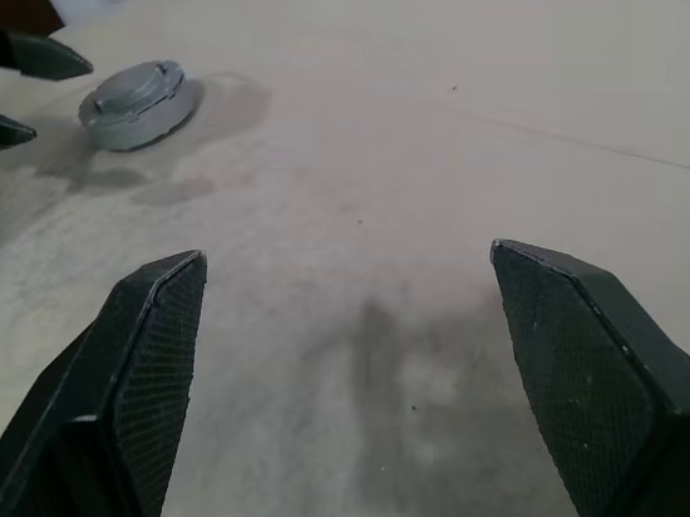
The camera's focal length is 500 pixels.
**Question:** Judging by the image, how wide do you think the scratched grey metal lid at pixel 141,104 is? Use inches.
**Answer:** ~3.2 inches.

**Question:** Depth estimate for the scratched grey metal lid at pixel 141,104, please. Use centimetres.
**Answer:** ~35.6 centimetres.

